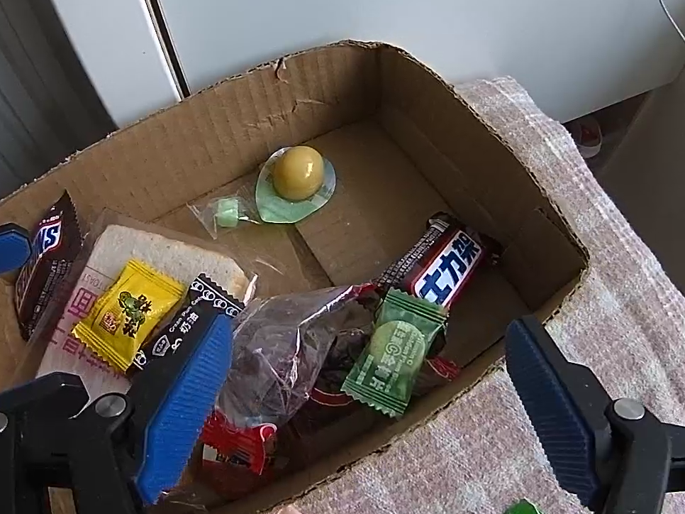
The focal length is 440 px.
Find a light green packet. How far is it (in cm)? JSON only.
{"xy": [381, 378], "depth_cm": 15.1}
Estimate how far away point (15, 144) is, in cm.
30.0
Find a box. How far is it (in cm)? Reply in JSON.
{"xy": [408, 151], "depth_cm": 25.2}
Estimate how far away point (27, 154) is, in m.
0.313
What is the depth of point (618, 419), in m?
0.066
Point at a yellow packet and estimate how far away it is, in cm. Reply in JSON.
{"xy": [124, 314], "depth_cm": 14.7}
